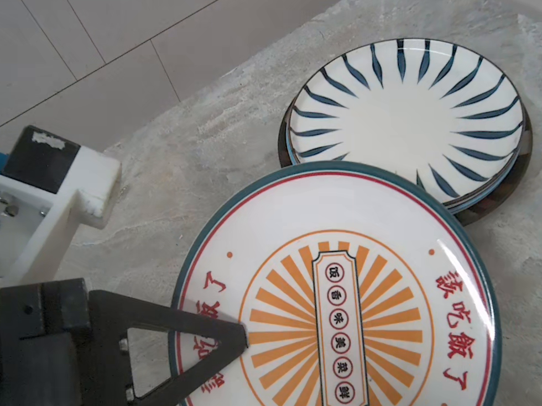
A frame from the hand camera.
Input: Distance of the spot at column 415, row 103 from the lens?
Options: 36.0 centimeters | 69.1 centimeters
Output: 36.0 centimeters
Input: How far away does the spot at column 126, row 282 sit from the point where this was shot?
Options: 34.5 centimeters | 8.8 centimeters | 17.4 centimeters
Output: 34.5 centimeters
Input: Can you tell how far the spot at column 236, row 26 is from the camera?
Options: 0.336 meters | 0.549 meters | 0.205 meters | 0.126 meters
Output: 0.549 meters
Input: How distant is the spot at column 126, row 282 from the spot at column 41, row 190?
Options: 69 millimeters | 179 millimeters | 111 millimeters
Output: 179 millimeters
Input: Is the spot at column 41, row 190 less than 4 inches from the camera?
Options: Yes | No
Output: No
